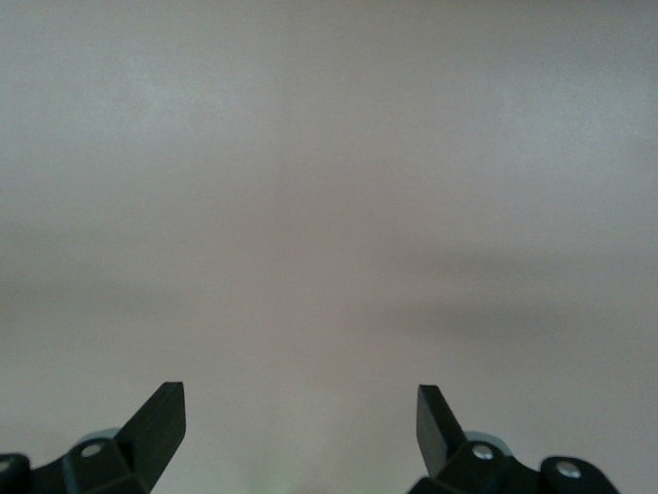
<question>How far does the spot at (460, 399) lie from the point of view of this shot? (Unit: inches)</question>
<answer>~24.2 in</answer>
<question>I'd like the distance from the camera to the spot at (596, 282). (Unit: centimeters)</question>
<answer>~57.2 cm</answer>
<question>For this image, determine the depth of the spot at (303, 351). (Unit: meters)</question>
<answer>~0.599 m</answer>
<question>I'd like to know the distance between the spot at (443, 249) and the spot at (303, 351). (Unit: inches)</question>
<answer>~10.0 in</answer>
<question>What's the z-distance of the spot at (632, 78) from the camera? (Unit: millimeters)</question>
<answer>~511 mm</answer>
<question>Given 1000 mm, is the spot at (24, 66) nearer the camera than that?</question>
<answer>yes</answer>
